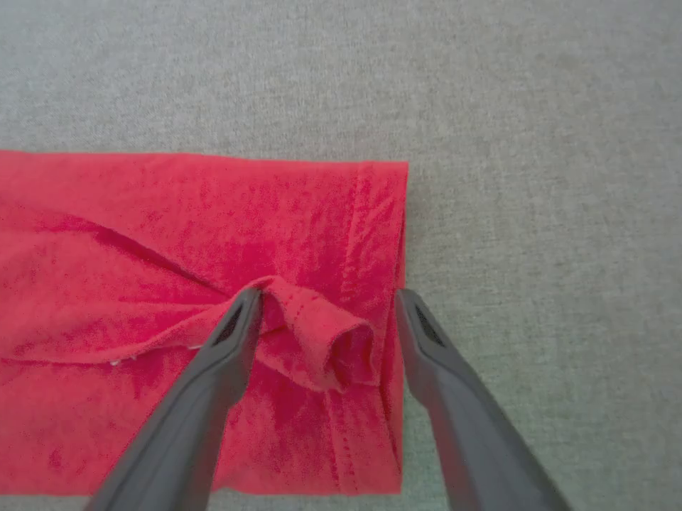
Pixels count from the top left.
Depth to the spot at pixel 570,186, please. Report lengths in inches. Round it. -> approx. 5 inches
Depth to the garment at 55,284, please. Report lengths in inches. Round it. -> approx. 5 inches
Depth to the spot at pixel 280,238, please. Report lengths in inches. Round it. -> approx. 5 inches
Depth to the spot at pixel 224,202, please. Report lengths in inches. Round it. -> approx. 5 inches
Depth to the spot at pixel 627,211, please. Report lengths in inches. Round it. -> approx. 5 inches
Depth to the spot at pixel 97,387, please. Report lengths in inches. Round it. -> approx. 5 inches
